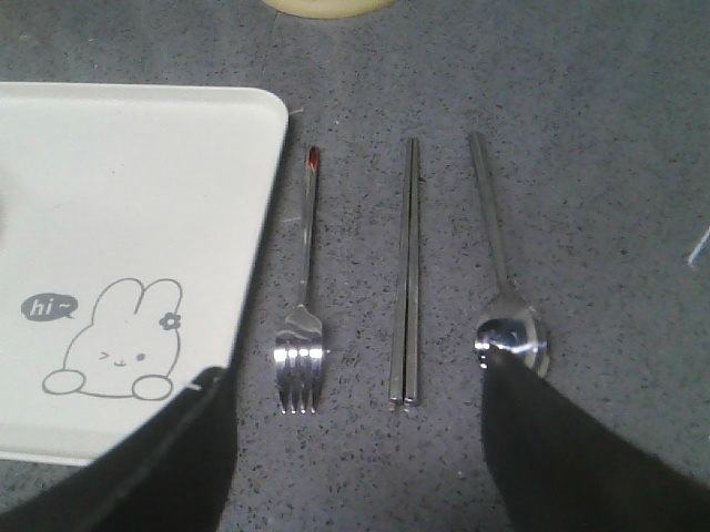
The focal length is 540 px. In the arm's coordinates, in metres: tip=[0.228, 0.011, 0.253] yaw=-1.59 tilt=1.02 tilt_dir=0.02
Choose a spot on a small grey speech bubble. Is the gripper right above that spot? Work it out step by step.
Small grey speech bubble: at (42, 307)
Going straight down, the gripper lands: below the image
Gap right in the image ≈ -0.188 m
Gap up in the image ≈ 0.119 m
Image right, in the arm's axes = (cos(yaw), sin(yaw)) = (cos(-1.59), sin(-1.59)) = (-0.019, -1.000)
Image up, in the arm's axes = (-sin(yaw), cos(yaw)) = (1.000, -0.019)
Move = gap right × image right + gap up × image up = -0.188 × (-0.019, -1.000) + 0.119 × (1.000, -0.019) = (0.123, 0.186) m
Target = tip + move = (0.228, 0.011) + (0.123, 0.186) = (0.351, 0.197) m
Length of the move = √(0.123² + 0.186²) = 0.223 m
Lined up (within 0.02 m)? 0.223 ≥ 0.02, so no
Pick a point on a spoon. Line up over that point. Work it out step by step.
Spoon: at (511, 326)
Going straight down, the gripper lands: below the image
Gap right in the image ≈ 0.068 m
Gap up in the image ≈ 0.098 m
Image right, in the arm's axes = (cos(yaw), sin(yaw)) = (cos(-1.59), sin(-1.59)) = (-0.019, -1.000)
Image up, in the arm's axes = (-sin(yaw), cos(yaw)) = (1.000, -0.019)
Move = gap right × image right + gap up × image up = 0.068 × (-0.019, -1.000) + 0.098 × (1.000, -0.019) = (0.097, -0.070) m
Target = tip + move = (0.228, 0.011) + (0.097, -0.070) = (0.325, -0.059) m
Length of the move = √(0.097² + (-0.070)²) = 0.120 m
Lined up before the move (within 0.02 m)? 0.120 ≥ 0.02, so no
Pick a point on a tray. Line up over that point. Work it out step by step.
Tray: at (137, 185)
Going straight down, the gripper lands: below the image
Gap right in the image ≈ -0.155 m
Gap up in the image ≈ 0.211 m
Image right, in the arm's axes = (cos(yaw), sin(yaw)) = (cos(-1.59), sin(-1.59)) = (-0.019, -1.000)
Image up, in the arm's axes = (-sin(yaw), cos(yaw)) = (1.000, -0.019)
Move = gap right × image right + gap up × image up = -0.155 × (-0.019, -1.000) + 0.211 × (1.000, -0.019) = (0.214, 0.151) m
Target = tip + move = (0.228, 0.011) + (0.214, 0.151) = (0.442, 0.162) m
Length of the move = √(0.214² + 0.151²) = 0.262 m
Lined up before the move (within 0.02 m)? 0.262 ≥ 0.02, so no
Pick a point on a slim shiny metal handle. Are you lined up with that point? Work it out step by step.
Slim shiny metal handle: at (314, 155)
Going straight down, the gripper lands: below the image
Gap right in the image ≈ -0.038 m
Gap up in the image ≈ 0.230 m
Image right, in the arm's axes = (cos(yaw), sin(yaw)) = (cos(-1.59), sin(-1.59)) = (-0.019, -1.000)
Image up, in the arm's axes = (-sin(yaw), cos(yaw)) = (1.000, -0.019)
Move = gap right × image right + gap up × image up = -0.038 × (-0.019, -1.000) + 0.230 × (1.000, -0.019) = (0.231, 0.034) m
Target = tip + move = (0.228, 0.011) + (0.231, 0.034) = (0.459, 0.045) m
Length of the move = √(0.231² + 0.034²) = 0.233 m
Lined up (within 0.02 m)? 0.233 ≥ 0.02, so no
